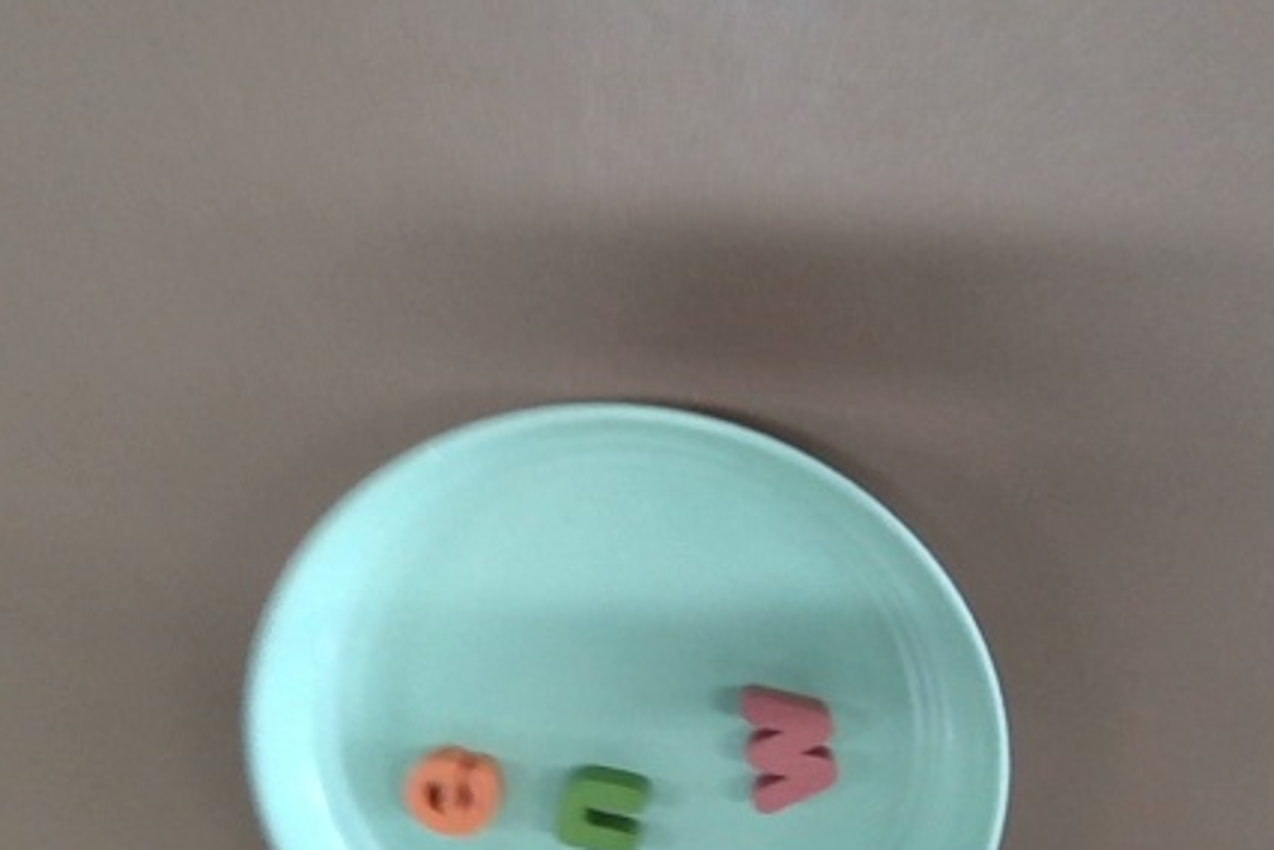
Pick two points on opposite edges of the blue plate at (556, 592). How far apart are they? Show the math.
Physical size ≈ 19.7 cm
Opposite edges: (249, 742), (1003, 742)
Size in the image = 1003 − 249 = 754 px
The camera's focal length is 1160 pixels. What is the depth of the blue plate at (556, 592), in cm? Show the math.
Distance = focal length × physical size / size in the image = 1160 × 19.7 / 754 = 30.3 cm
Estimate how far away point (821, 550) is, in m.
0.30
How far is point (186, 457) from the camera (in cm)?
30.8
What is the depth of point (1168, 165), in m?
0.27
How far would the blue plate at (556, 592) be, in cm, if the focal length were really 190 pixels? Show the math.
Distance = focal length × physical size / size in the image = 190 × 19.7 / 754 = 5.0 cm
